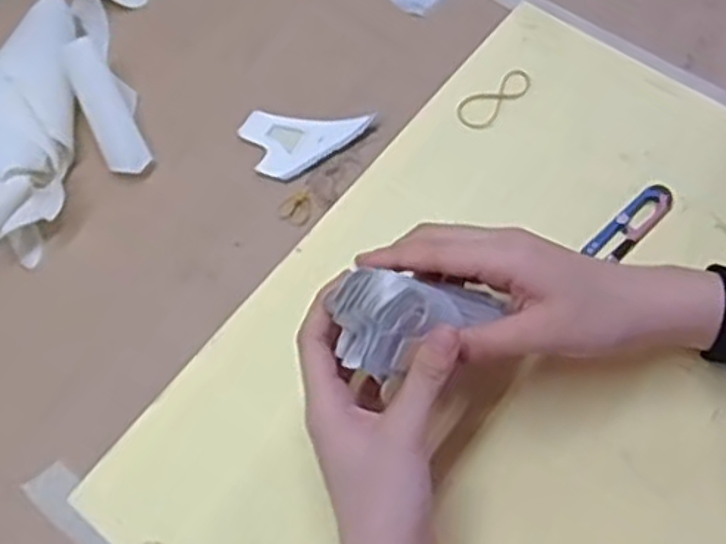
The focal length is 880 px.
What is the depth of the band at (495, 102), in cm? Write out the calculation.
Opposite edges: (458, 121), (531, 78)
Actual span ~ 5.9 cm
Span in pixels = sqrt((531 - 458)**2 + (121 - 78)**2) = 85 px
Distance from the camera = focal length * actual span / span in pixels = 880 * 5.9 / 85 = 61.1 cm
